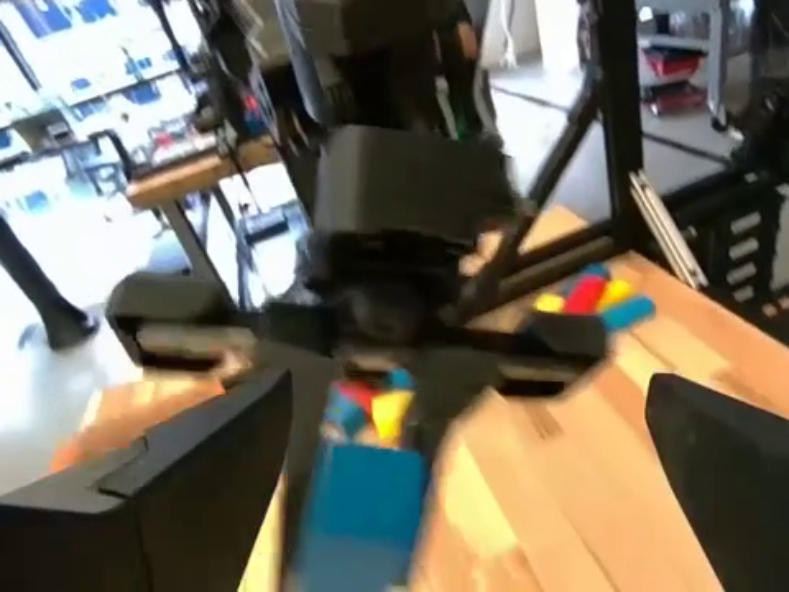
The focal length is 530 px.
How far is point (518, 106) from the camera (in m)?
3.537
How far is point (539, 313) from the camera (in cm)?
20.5
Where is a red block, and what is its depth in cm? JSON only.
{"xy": [589, 298], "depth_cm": 63.1}
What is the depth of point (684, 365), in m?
0.523
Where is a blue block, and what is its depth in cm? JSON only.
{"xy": [362, 520], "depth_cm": 14.5}
